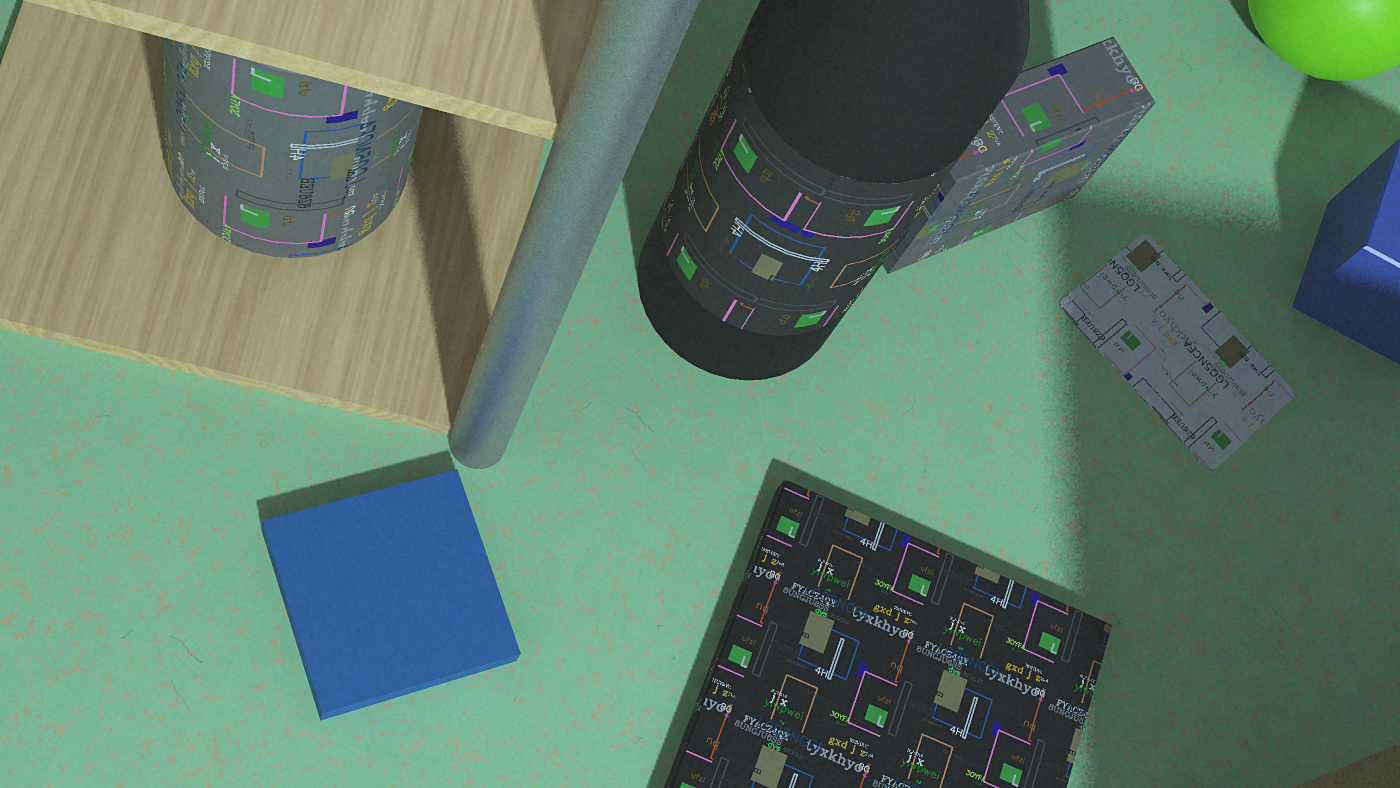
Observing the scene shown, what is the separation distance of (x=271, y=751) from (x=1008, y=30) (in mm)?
317

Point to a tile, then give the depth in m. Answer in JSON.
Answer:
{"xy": [389, 593], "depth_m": 0.657}

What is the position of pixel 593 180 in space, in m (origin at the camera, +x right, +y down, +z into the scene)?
(-0.027, -0.053, 0.506)

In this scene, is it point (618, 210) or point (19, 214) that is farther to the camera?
point (618, 210)

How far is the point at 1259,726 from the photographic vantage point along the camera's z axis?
72.6 cm

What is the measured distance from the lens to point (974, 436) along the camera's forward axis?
74.3 centimetres

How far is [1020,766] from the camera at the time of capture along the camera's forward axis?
0.685m

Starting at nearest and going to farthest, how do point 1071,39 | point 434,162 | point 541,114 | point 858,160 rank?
1. point 541,114
2. point 858,160
3. point 434,162
4. point 1071,39

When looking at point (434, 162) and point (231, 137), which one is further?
point (434, 162)

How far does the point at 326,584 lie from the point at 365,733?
0.049 meters

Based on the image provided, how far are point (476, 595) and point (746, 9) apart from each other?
0.268 metres

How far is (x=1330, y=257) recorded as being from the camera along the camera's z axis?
0.783m

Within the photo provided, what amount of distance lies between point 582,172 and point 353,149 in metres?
0.151

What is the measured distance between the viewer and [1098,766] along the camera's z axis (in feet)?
2.311

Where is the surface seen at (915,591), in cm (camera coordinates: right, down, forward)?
(7.5, 6.8, 70.1)

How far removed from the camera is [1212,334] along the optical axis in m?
0.785

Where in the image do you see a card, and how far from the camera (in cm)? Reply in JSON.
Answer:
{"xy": [1177, 351], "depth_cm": 77.8}

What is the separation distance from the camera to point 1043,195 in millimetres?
769

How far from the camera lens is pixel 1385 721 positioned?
0.739 m
